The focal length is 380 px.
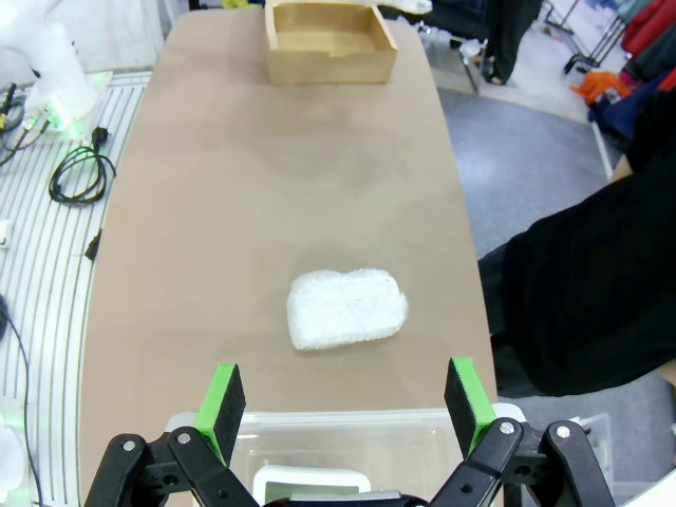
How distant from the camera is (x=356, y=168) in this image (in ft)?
2.08

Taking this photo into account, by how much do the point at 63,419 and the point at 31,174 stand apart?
0.56 metres

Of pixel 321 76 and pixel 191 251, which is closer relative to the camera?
pixel 191 251

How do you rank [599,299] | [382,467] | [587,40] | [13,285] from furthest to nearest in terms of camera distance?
[587,40] → [13,285] → [599,299] → [382,467]

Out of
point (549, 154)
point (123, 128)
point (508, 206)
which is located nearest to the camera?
point (123, 128)

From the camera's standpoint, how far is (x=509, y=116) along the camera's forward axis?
2.14 meters

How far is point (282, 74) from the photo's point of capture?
26.17 inches

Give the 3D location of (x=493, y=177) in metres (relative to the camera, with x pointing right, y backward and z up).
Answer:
(0.819, -1.896, 0.442)

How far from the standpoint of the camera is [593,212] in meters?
0.53

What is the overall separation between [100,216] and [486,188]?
173.5 cm

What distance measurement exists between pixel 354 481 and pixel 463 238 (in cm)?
40.8

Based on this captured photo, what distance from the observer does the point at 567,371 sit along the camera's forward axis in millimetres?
590

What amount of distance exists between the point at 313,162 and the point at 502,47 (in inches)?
79.22

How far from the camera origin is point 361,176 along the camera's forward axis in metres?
0.63

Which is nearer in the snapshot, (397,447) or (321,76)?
(397,447)

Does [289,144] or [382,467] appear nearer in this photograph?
[382,467]

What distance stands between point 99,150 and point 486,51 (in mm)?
2258

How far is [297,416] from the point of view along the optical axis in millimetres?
396

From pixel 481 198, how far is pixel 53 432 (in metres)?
1.90

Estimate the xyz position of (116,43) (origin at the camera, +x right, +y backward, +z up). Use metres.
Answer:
(-1.162, -1.549, 1.140)

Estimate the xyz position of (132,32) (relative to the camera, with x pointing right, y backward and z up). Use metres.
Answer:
(-1.045, -1.508, 1.163)

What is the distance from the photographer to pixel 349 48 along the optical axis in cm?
76.3

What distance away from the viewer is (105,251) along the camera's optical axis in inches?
20.11
